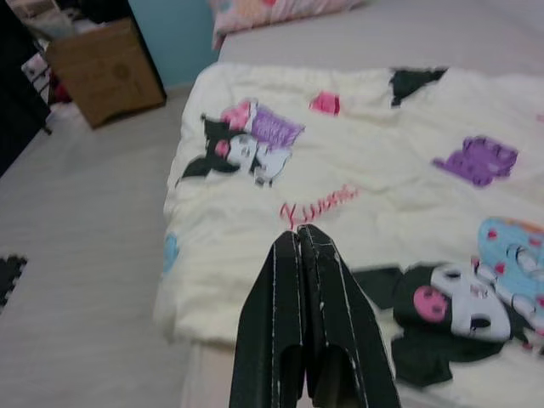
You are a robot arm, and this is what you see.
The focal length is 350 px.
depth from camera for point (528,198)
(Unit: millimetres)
485

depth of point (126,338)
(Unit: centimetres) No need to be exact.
90

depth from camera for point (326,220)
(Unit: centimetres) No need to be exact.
51

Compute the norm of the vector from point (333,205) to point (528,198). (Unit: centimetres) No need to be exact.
27

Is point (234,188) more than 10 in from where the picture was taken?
Yes

